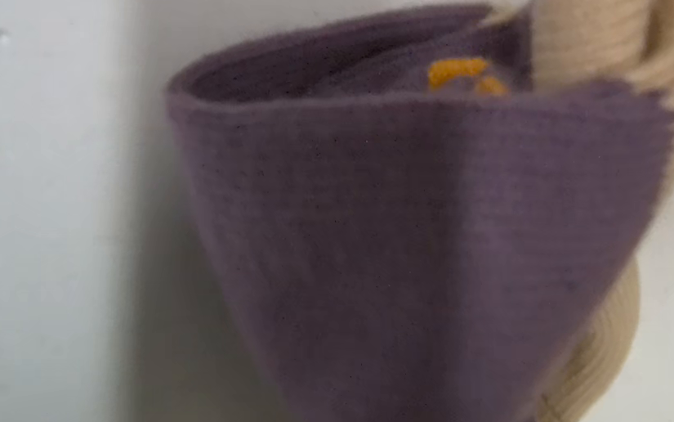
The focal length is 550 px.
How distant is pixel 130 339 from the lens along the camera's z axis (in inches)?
3.85

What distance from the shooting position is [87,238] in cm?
8.9

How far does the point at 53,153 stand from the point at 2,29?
1.7cm

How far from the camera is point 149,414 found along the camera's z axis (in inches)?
4.09

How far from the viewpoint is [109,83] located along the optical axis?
0.083 metres

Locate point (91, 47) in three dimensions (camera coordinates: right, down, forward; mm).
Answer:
(-35, -22, 80)

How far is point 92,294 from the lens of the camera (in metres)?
0.092

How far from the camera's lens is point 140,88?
0.085 meters

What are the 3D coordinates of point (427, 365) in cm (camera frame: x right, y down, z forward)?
(1.1, 1.6, 6.8)

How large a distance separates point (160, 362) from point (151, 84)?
0.044 meters

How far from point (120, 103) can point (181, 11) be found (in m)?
0.016

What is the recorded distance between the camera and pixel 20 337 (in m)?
0.089

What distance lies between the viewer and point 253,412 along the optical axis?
4.52 inches

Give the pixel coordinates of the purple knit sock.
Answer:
(412, 238)
